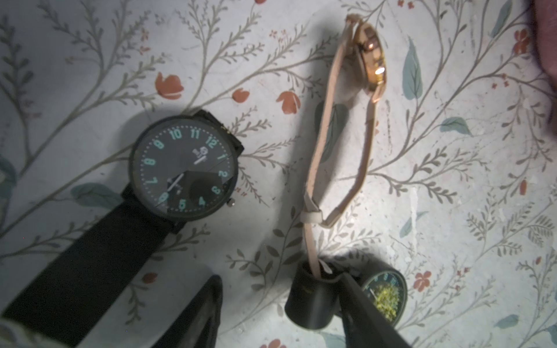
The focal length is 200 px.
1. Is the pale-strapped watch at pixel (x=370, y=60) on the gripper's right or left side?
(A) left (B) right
B
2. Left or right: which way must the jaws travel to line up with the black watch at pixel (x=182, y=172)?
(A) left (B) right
A
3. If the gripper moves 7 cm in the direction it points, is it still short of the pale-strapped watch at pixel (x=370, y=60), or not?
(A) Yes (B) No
B
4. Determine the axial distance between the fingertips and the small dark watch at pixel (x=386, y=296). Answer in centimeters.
0.6 cm
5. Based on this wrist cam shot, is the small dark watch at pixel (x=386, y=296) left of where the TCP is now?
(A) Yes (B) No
B
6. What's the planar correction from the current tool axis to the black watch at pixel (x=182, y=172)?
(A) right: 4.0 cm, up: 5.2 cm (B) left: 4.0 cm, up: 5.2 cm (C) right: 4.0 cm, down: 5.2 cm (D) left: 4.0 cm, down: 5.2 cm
B
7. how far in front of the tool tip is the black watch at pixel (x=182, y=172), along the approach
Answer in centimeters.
1.0 cm
